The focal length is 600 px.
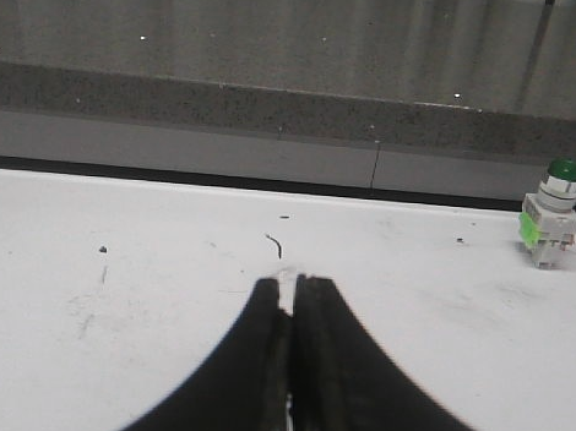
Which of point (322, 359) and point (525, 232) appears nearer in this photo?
point (322, 359)

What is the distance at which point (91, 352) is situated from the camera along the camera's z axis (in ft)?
1.133

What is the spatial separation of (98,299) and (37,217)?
0.114 m

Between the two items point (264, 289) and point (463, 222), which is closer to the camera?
point (264, 289)

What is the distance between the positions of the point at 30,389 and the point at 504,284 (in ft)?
1.052

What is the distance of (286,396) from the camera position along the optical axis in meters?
0.091

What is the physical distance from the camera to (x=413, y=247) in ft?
1.566

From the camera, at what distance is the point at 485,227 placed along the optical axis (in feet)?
1.702

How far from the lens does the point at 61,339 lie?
13.83 inches

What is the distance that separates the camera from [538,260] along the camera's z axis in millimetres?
464

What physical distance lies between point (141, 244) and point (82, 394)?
0.144 m

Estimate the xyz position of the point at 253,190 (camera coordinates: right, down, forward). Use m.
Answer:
(-0.031, -0.022, 0.532)

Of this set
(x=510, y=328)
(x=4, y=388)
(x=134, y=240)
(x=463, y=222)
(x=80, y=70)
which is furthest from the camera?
(x=463, y=222)

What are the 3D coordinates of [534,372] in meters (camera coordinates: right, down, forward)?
(0.149, 0.095, 0.368)

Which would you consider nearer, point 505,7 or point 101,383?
point 101,383

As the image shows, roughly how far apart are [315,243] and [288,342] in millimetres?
360

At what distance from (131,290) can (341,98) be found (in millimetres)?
227

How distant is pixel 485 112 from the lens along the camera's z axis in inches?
19.53

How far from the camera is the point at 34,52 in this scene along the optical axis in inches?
19.80

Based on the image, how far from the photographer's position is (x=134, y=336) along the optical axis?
360mm

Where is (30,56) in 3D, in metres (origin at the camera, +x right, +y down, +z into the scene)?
(-0.211, -0.130, 0.492)

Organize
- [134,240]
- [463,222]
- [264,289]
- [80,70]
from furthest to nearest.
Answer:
[463,222], [80,70], [134,240], [264,289]

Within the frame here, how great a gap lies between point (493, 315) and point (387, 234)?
0.111 m
